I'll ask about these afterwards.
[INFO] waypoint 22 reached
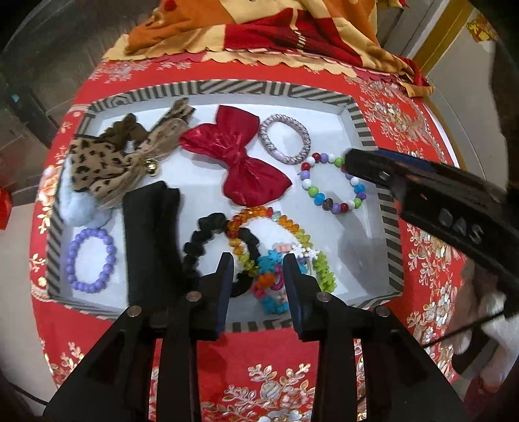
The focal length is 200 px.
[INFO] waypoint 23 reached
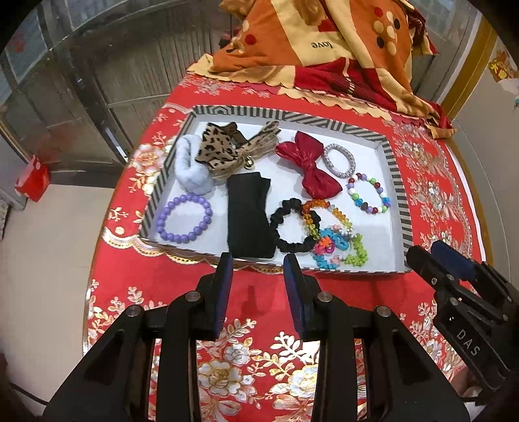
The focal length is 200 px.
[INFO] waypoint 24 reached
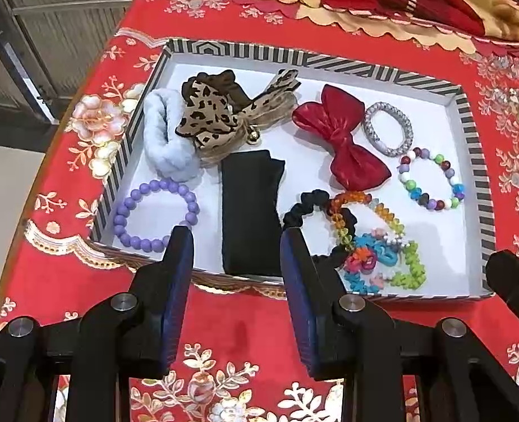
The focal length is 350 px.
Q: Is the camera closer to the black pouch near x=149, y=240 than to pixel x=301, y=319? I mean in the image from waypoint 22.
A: nope
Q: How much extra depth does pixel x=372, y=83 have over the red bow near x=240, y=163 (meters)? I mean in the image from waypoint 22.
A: Pixel x=372, y=83 is farther by 0.119 m.
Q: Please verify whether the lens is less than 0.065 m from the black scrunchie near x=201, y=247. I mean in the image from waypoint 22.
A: nope
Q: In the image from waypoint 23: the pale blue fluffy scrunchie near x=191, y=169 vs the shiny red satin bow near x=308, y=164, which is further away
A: The shiny red satin bow.
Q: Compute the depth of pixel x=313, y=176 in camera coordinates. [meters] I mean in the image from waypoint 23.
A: Maybe 0.247 m.
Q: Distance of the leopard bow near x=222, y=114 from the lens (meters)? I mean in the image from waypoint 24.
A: Roughly 0.278 m from the viewpoint.
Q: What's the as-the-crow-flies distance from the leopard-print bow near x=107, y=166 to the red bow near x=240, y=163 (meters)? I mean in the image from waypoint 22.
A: 0.114 m or so.
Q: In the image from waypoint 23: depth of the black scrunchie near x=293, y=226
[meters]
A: Roughly 0.240 m from the viewpoint.
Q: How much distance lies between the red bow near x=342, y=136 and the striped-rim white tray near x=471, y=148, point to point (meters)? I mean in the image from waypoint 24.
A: I'd say 0.142 m.
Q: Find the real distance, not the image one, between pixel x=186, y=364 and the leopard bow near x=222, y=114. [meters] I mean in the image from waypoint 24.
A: My estimate is 0.202 m.
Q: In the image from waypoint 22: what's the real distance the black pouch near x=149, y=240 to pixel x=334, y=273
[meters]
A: Just about 0.158 m.
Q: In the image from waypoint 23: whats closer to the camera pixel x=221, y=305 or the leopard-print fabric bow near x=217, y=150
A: Pixel x=221, y=305 is closer.
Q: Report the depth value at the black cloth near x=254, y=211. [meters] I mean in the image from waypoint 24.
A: Maybe 0.261 m.
